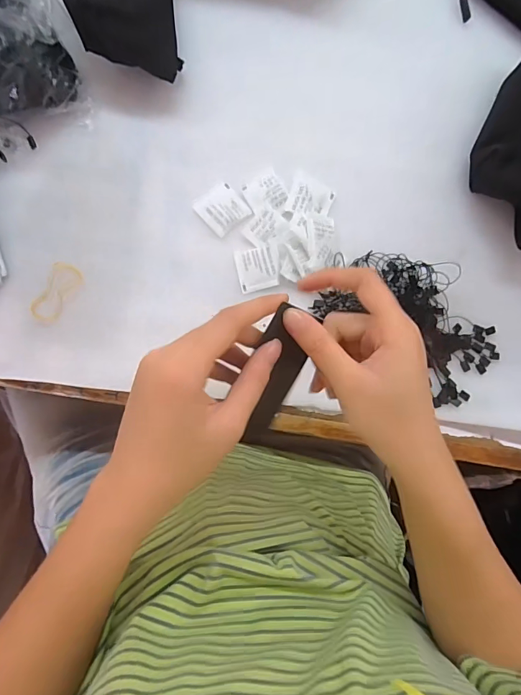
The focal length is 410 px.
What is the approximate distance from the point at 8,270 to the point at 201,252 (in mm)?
170

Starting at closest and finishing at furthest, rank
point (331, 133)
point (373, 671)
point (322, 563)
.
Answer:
point (373, 671)
point (322, 563)
point (331, 133)

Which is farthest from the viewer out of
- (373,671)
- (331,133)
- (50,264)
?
(331,133)

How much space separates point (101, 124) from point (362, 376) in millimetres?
335

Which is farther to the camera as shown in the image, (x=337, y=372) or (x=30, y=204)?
(x=30, y=204)

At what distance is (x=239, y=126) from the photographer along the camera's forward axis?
1.312 ft

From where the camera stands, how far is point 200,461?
0.754 feet

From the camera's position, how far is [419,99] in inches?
16.58

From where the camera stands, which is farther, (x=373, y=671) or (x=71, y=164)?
(x=71, y=164)

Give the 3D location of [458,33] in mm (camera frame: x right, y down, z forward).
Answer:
(205, -325, 429)

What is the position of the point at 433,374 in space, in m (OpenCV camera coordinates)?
(0.169, 0.026, 0.405)

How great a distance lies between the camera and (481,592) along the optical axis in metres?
0.267

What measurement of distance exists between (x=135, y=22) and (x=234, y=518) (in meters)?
0.412

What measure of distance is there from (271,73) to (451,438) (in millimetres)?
400

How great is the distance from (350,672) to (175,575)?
0.129 metres

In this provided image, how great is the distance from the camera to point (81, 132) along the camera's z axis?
37.9 centimetres

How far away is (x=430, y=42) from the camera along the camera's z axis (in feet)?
1.405

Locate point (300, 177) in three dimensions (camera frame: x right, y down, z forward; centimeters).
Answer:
(3.9, -16.4, 40.1)

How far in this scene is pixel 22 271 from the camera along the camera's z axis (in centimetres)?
36.6

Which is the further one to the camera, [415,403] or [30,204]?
[30,204]

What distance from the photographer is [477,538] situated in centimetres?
26.4

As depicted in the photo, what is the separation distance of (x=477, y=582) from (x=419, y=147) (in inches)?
15.22

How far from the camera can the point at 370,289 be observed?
9.84 inches
